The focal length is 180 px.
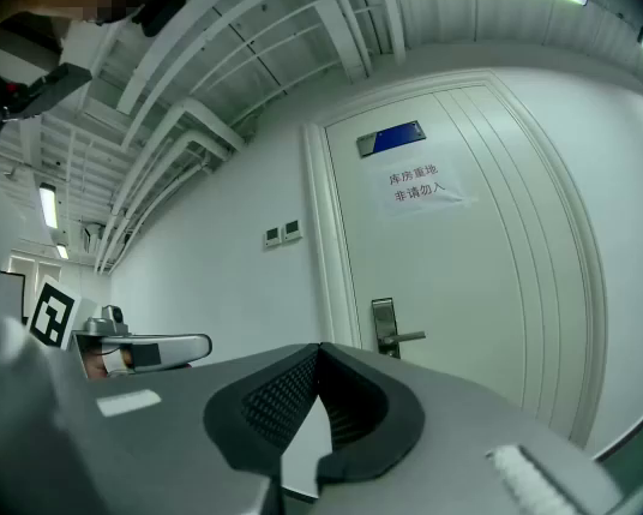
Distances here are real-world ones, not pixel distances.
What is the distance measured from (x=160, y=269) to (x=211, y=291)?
3.339 feet

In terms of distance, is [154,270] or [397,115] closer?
[397,115]

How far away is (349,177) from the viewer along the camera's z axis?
71.6 cm

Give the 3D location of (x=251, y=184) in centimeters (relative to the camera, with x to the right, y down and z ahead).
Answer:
(-40.6, -42.4, 96.7)

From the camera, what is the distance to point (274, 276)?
807 mm

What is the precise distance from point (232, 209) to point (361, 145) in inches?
31.57

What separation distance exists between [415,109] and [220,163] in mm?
1310

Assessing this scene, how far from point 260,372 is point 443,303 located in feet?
2.037

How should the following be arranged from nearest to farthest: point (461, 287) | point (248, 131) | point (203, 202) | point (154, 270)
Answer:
1. point (461, 287)
2. point (248, 131)
3. point (203, 202)
4. point (154, 270)

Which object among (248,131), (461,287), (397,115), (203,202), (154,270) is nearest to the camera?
(461,287)

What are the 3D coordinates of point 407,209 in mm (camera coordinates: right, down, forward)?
(308, -172, 604)

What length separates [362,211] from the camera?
2.216ft

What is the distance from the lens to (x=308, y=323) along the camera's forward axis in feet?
2.307

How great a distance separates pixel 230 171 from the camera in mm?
1089

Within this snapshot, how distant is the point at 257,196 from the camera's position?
92.8 cm

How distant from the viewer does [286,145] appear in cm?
89.6

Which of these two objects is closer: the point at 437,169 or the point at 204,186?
the point at 437,169

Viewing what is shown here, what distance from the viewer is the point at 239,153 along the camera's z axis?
3.565 ft

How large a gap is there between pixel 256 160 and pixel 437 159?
96.0cm

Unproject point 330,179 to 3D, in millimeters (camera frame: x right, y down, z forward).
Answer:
(39, -337, 744)

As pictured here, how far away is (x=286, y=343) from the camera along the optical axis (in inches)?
28.91

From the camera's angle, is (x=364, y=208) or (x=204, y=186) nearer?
(x=364, y=208)

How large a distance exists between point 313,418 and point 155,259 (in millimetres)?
2073
